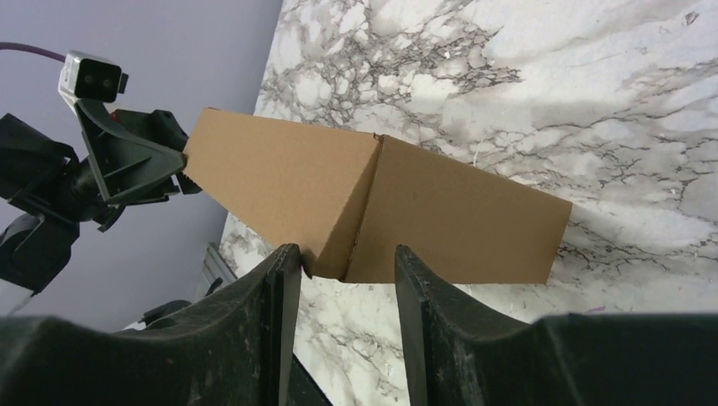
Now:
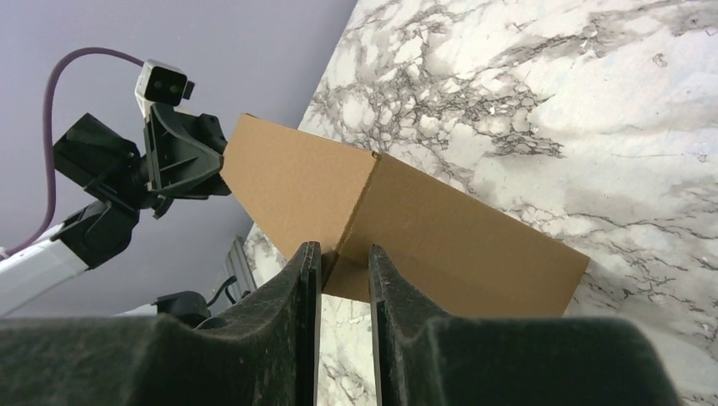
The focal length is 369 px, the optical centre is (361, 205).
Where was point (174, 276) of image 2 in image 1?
[150, 296]
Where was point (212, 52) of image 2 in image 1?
[146, 56]
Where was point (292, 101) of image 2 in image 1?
[239, 96]
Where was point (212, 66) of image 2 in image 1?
[149, 70]
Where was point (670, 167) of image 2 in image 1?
[618, 65]
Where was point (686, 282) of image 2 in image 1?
[650, 159]
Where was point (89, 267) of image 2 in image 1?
moved
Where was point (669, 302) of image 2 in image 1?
[639, 180]
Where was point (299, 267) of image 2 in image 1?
on the gripper
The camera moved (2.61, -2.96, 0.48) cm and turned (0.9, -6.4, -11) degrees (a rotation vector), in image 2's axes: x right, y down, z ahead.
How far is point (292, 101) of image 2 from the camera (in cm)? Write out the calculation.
In image 1: (239, 96)
Lens distortion: small
Without the rotation = (239, 96) rotated by (-0.9, 6.4, 11) degrees = (305, 88)
Disparity in x = 305 - 292 = 13 px
Pixels from centre = 305 - 361 = -56 px
Depth = (focal length × move right - pixels from centre × move ahead) / disparity = (369 × 2.61 - (-56) × 0.48) / 13 = (963.09 - (-26.88)) / 13 = 989.97 / 13 = 76.2 cm
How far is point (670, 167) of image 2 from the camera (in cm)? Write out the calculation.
In image 1: (618, 65)
Lens distortion: small
Without the rotation = (618, 65) rotated by (-0.9, 6.4, 11) degrees = (707, 119)
Disparity in y = 119 - 167 = -48 px
Pixels from centre = 119 - 205 = -86 px
Depth = (focal length × move down - pixels from centre × move ahead) / disparity = (369 × (-2.96) - (-86) × 0.48) / (-48) = (-1092.24 - (-41.28)) / (-48) = -1050.96 / (-48) = 21.9 cm
